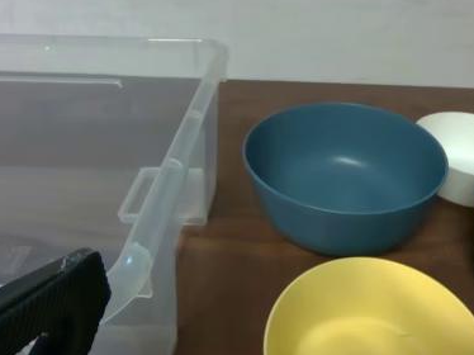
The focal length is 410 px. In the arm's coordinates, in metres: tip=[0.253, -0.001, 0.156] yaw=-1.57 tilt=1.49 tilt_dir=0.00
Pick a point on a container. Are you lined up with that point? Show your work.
Container: at (56, 137)
Where the gripper would land if lowered vertically: below the picture
Error right in the picture ~ -0.230 m
Error up in the picture ~ 0.270 m
Picture right, in the arm's axes = (cos(yaw), sin(yaw)) = (cos(-1.57), sin(-1.57)) = (0.001, -1.000)
Picture up, in the arm's axes = (-sin(yaw), cos(yaw)) = (1.000, 0.001)
Move = error right * picture right + error up * picture up = -0.230 * (0.001, -1.000) + 0.270 * (1.000, 0.001) = (0.270, 0.230) m
Goal = tip + move = (0.253, -0.001) + (0.270, 0.230) = (0.523, 0.229) m
Length of the move = sqrt(0.270**2 + 0.230**2) = 0.355 m
Lined up (within 0.02 m)? 0.355 >= 0.02, so no
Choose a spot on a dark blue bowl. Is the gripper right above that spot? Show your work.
Dark blue bowl: at (346, 165)
Where the gripper would land if lowered vertically: below the picture
Error right in the picture ~ 0.046 m
Error up in the picture ~ 0.277 m
Picture right, in the arm's axes = (cos(yaw), sin(yaw)) = (cos(-1.57), sin(-1.57)) = (0.001, -1.000)
Picture up, in the arm's axes = (-sin(yaw), cos(yaw)) = (1.000, 0.001)
Move = error right * picture right + error up * picture up = 0.046 * (0.001, -1.000) + 0.277 * (1.000, 0.001) = (0.277, -0.046) m
Goal = tip + move = (0.253, -0.001) + (0.277, -0.046) = (0.530, -0.047) m
Length of the move = sqrt(0.277**2 + (-0.046)**2) = 0.281 m
Lined up (within 0.02 m)? 0.281 >= 0.02, so no
